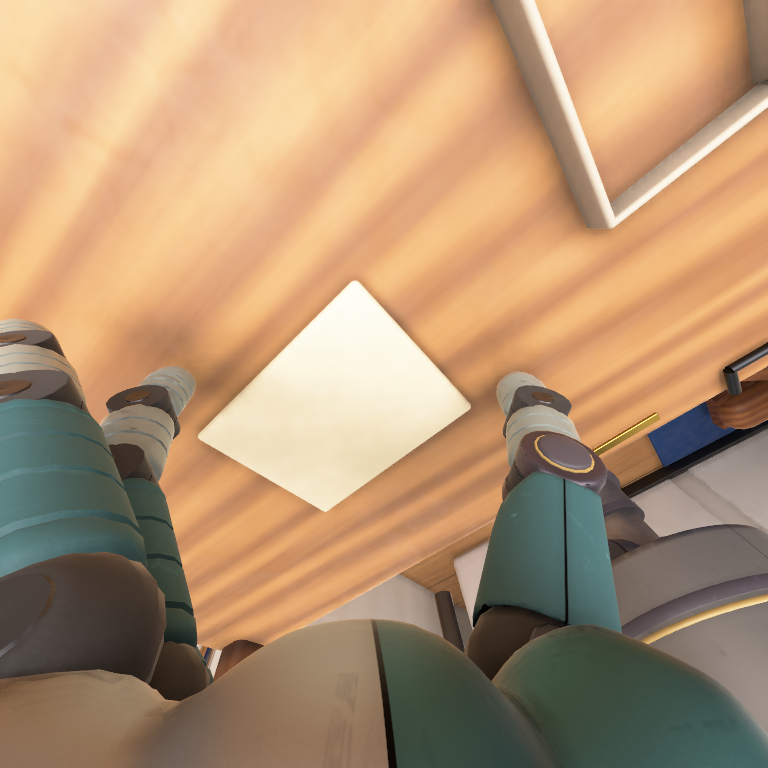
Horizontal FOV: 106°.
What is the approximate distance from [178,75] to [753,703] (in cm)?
71.8

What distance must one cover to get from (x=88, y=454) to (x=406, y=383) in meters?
0.177

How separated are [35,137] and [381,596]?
6.631 ft

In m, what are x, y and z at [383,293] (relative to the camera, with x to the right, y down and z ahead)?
(0.000, -0.061, 0.195)

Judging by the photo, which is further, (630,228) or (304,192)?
(630,228)

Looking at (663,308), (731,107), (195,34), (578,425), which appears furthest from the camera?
(578,425)

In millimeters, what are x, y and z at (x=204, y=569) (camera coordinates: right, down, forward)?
(-205, 212, 330)

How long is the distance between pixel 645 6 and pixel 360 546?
445 millimetres

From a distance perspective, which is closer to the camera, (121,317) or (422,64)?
(422,64)

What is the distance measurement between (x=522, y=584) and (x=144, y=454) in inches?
5.57

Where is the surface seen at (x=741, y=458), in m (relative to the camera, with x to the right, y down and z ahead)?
(1.760, 0.367, 1.424)

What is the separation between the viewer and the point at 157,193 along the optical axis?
0.158m

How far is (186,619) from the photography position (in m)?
0.077

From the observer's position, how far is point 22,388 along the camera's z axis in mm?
85

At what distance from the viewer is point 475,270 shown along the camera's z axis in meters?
0.193

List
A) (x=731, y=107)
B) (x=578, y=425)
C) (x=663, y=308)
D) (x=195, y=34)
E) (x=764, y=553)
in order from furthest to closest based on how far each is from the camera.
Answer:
(x=764, y=553) > (x=578, y=425) > (x=663, y=308) > (x=731, y=107) > (x=195, y=34)

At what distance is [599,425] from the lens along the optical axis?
0.895ft

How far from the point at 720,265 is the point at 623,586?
0.471 meters

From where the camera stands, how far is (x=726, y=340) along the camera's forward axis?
238mm

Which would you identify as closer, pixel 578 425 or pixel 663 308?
pixel 663 308

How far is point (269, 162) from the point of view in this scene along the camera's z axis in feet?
0.512

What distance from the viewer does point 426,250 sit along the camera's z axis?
0.605 feet

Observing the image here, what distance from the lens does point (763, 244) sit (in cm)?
20.1
